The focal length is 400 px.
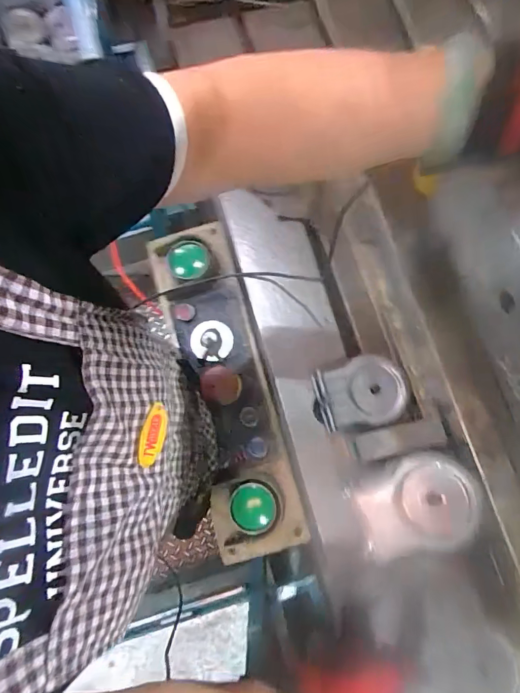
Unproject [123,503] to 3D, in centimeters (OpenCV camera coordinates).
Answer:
(-9.2, 10.6, 26.9)

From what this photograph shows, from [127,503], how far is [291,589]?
0.803 m

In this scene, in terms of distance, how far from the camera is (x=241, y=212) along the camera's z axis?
63.7cm

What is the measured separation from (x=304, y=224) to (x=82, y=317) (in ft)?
1.524

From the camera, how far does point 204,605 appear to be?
912mm

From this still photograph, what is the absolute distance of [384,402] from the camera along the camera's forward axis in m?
0.538

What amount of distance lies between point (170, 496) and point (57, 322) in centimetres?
21.5

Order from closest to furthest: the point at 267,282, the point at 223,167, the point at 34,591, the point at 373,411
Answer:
the point at 34,591, the point at 223,167, the point at 373,411, the point at 267,282

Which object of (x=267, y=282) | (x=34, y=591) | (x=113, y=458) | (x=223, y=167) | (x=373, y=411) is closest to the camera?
(x=34, y=591)

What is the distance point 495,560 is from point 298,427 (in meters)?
0.282

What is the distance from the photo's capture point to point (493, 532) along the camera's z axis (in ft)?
1.454

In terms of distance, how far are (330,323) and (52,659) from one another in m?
0.496

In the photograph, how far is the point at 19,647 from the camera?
205 millimetres

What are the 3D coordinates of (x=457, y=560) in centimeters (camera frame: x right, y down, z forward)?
(23.5, 25.4, 47.3)

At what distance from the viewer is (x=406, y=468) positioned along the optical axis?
463 mm

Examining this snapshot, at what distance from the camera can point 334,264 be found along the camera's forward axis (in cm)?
61.3

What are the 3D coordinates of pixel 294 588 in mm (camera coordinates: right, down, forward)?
(79, 556, 914)

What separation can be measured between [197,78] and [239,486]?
0.502 metres

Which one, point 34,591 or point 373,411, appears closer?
point 34,591

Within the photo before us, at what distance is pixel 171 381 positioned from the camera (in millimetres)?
400

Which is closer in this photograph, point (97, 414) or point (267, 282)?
point (97, 414)

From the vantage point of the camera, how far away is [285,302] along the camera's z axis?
0.611 m

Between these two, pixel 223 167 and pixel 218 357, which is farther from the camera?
pixel 218 357
